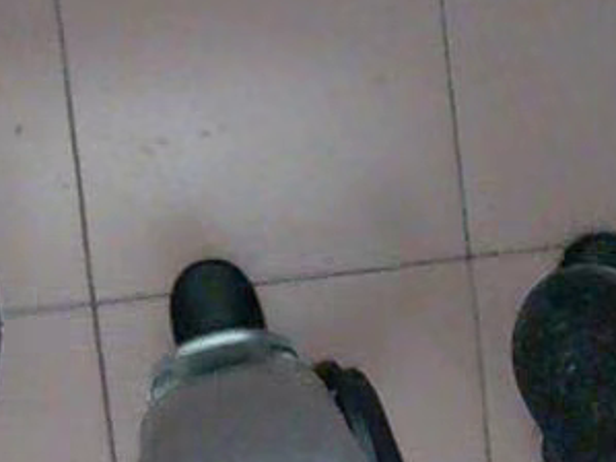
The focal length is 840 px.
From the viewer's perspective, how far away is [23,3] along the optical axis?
0.616 meters

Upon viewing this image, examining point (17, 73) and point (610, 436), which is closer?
point (610, 436)

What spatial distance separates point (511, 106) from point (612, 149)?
8.7 cm

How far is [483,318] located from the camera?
67.5 cm

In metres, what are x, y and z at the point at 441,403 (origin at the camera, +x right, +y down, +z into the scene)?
(0.104, 0.135, 0.672)

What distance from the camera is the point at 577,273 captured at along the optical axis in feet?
0.334

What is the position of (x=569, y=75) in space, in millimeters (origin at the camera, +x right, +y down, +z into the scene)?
(200, -120, 678)

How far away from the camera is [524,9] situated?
2.202 ft

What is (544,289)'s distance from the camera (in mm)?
102

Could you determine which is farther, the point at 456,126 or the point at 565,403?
the point at 456,126

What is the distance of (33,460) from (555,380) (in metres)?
0.610

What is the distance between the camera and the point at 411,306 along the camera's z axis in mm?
667

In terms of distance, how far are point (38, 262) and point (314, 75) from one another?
0.837ft

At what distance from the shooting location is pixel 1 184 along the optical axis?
24.43 inches

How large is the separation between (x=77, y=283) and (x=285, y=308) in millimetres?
162

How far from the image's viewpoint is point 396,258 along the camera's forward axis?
0.664 m

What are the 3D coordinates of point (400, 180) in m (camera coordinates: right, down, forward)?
(0.070, -0.039, 0.663)

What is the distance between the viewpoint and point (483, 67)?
0.668 metres

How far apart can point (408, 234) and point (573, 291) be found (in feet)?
1.864

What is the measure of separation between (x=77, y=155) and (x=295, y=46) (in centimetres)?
18.6

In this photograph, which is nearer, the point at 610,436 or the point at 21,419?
the point at 610,436
